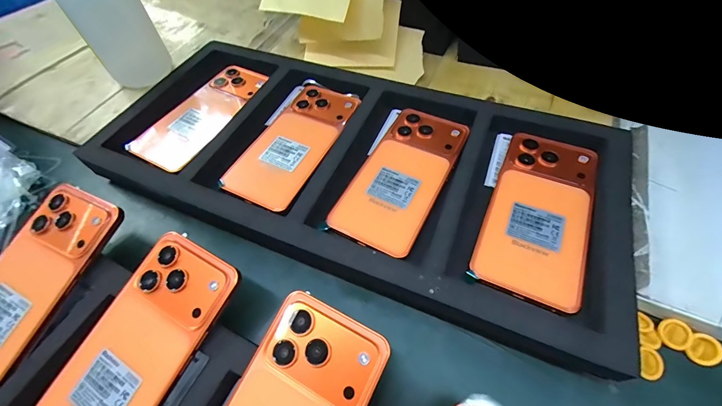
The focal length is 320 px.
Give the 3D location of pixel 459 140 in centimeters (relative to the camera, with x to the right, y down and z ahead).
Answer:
(9.5, -6.1, 31.2)

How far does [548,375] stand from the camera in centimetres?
22.8

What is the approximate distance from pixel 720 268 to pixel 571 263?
0.393ft

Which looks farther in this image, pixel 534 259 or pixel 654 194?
pixel 654 194

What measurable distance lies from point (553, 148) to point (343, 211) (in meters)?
0.20

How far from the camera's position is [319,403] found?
0.613ft

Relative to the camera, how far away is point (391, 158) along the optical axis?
304mm

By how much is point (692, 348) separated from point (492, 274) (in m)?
0.15

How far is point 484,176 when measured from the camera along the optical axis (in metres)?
0.30

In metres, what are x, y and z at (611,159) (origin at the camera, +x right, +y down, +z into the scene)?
(0.218, -0.038, 0.280)

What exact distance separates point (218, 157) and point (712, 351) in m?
0.42

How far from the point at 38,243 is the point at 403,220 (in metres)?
0.31

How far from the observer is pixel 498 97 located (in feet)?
1.23

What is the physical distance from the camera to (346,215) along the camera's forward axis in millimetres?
272

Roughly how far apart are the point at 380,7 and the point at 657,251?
35.0cm

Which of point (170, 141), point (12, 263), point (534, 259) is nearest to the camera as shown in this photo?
point (534, 259)

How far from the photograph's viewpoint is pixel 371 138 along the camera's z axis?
326 millimetres

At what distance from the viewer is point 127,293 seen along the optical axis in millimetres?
233

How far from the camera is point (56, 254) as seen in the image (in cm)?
27.8

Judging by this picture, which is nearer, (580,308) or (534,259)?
(580,308)

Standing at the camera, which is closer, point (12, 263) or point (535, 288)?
point (535, 288)

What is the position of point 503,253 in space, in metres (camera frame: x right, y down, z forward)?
(0.108, 0.039, 0.243)

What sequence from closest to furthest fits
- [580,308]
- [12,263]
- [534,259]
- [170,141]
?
[580,308] → [534,259] → [12,263] → [170,141]
